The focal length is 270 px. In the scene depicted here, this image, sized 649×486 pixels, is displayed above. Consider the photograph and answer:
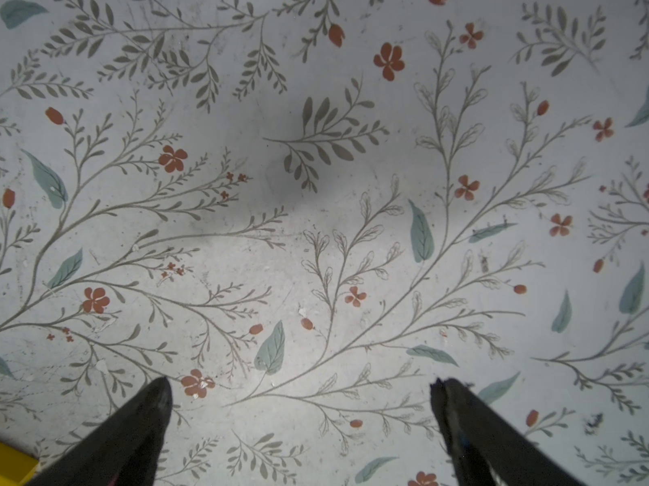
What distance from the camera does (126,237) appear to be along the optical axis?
14.7cm

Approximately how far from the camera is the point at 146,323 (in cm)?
15.6

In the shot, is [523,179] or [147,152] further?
[523,179]

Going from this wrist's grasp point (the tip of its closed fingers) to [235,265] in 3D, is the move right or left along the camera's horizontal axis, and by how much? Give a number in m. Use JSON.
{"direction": "left", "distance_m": 0.048}

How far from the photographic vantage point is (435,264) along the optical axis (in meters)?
0.168

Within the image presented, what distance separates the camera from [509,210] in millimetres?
168

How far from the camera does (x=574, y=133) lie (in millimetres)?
164

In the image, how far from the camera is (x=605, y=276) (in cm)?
18.0

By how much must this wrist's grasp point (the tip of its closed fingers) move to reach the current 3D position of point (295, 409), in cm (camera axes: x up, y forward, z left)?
(-4.9, 7.8, 1.4)

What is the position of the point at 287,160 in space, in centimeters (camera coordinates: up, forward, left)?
(4.3, 15.1, 2.1)

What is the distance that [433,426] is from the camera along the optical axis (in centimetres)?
18.5

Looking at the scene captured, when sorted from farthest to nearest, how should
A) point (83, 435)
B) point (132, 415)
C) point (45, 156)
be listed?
1. point (83, 435)
2. point (45, 156)
3. point (132, 415)

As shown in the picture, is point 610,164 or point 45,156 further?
point 610,164

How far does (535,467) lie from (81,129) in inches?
8.50

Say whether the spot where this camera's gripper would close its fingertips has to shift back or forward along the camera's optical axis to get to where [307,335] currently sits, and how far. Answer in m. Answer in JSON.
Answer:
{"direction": "forward", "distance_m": 0.071}

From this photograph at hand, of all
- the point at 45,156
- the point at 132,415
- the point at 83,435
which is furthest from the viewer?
the point at 83,435

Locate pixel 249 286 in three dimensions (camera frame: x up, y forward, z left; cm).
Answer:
(-2.4, 15.9, 4.5)

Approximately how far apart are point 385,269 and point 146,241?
0.455 ft

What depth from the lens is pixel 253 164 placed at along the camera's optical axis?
0.149 meters

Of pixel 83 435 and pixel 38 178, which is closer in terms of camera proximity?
pixel 38 178

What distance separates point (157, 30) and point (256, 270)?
0.420 feet

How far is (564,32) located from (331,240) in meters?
0.166

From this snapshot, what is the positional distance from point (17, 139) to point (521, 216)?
28.4 cm

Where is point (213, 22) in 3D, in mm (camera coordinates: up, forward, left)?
(107, 136, 58)

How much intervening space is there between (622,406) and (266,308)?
24.5cm

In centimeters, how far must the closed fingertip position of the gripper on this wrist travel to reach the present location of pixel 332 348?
7.6

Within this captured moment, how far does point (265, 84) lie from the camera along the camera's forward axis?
0.143 m
